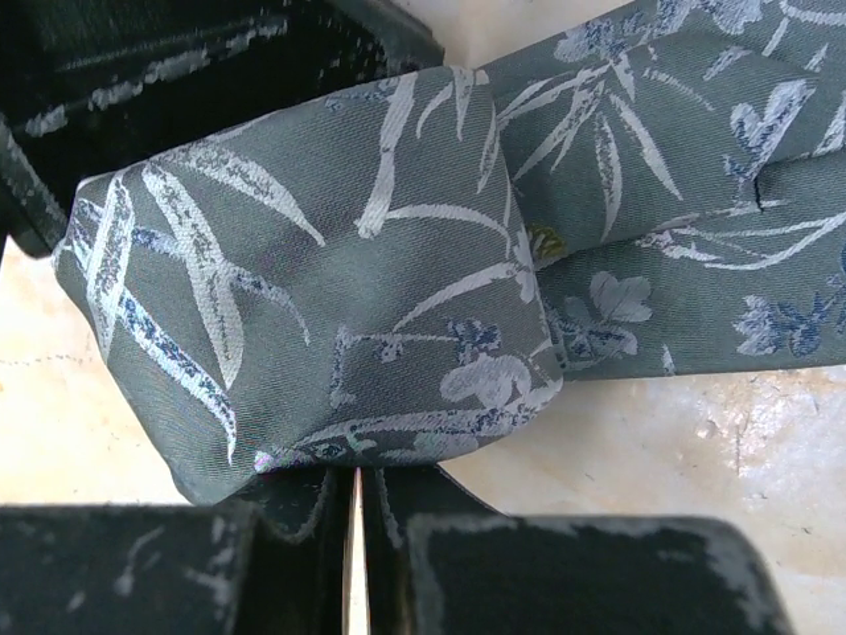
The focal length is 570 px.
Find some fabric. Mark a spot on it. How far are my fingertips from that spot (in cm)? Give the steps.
Where the fingertips would meet: at (359, 400), depth ≈ 14.9 cm
Fabric: at (620, 205), depth ≈ 10.8 cm
Ahead = object depth - fingertip depth = 10.8 - 14.9 = -4.1 cm
Right of the fingertips ≈ 5.1 cm
Down from the fingertips ≈ -4.2 cm
Distance = sqrt(ahead^2 + right^2 + down^2) = sqrt((-4.1)^2 + 5.1^2 + (-4.2)^2) = 7.8 cm
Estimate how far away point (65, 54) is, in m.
0.089
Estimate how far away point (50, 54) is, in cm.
8.8
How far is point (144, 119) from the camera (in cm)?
9.9
